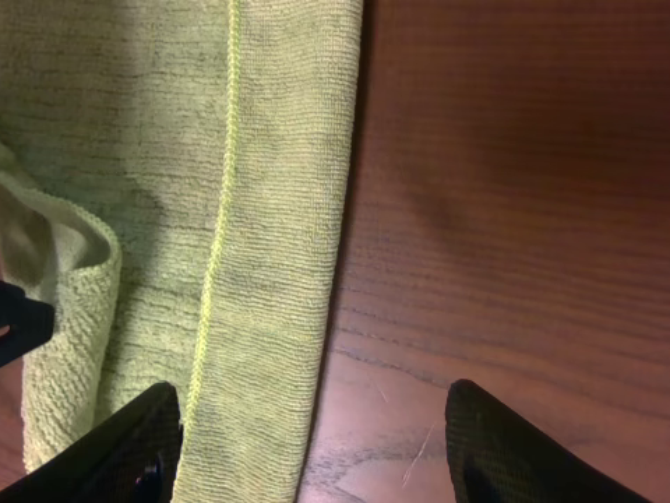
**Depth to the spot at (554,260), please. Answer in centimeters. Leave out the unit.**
17.3

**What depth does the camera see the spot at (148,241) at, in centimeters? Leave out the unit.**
20.3

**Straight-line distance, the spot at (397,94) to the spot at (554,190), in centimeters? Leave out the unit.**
6.9

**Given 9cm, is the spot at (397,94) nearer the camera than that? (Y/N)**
N

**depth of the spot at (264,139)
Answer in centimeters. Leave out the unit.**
18.9

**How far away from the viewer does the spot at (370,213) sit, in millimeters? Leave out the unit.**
184

